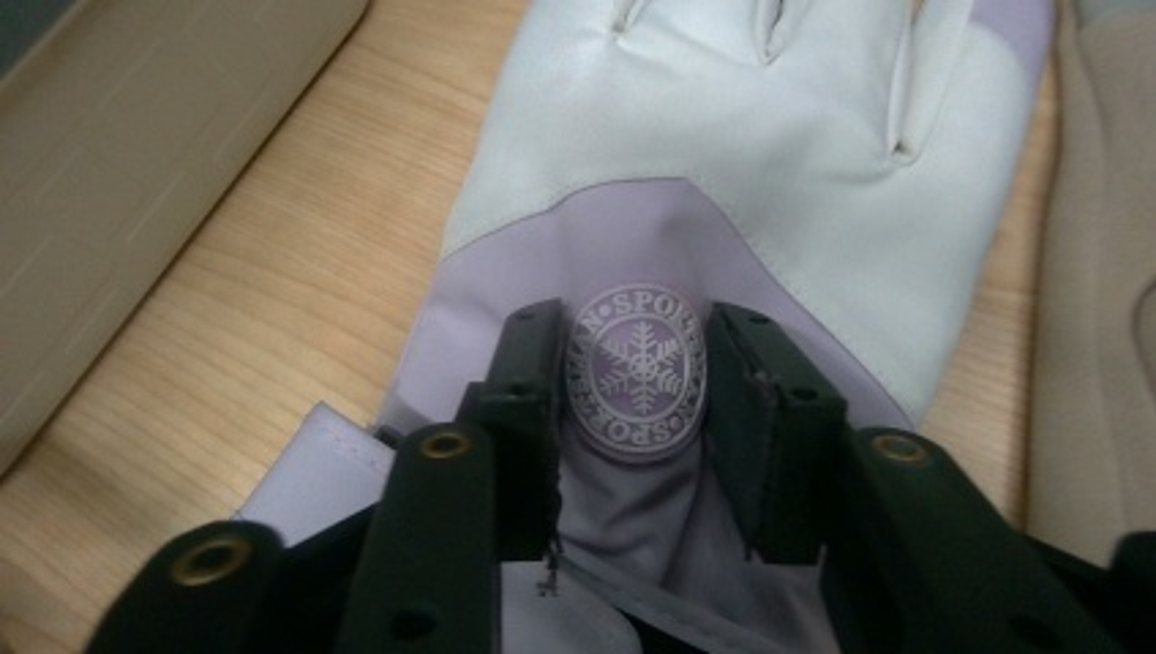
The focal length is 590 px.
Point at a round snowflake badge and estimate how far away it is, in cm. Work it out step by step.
Position in the image: (636, 352)
Opposite edges: (636, 284), (636, 461)
Size in pixels = 461 - 284 = 177 px
Real size ≈ 3.3 cm
Depth = focal length * real size / size in pixels = 590 * 3.3 / 177 = 11.0 cm
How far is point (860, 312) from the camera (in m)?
0.124
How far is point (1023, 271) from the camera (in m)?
0.157
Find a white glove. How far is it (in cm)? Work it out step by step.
Position in the image: (748, 153)
Opposite edges: (473, 172), (954, 342)
Size in pixels = sqrt((954 - 473)^2 + (342 - 172)^2) = 510 px
Real size ≈ 12.4 cm
Depth = focal length * real size / size in pixels = 590 * 12.4 / 510 = 14.3 cm
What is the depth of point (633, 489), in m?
0.100
